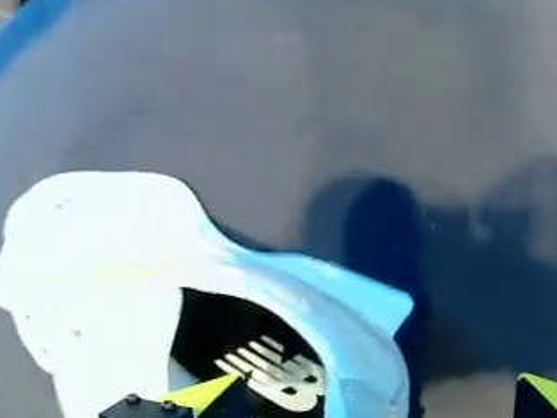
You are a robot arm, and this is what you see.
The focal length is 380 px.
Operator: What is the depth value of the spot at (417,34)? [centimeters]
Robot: 20.3 cm
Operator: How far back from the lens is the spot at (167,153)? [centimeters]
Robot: 24.9 cm
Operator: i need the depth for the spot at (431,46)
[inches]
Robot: 7.9 in
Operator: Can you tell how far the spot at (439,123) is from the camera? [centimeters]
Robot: 19.5 cm
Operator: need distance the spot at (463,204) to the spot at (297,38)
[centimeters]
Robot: 14.8 cm
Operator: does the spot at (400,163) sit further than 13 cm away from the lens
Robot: yes
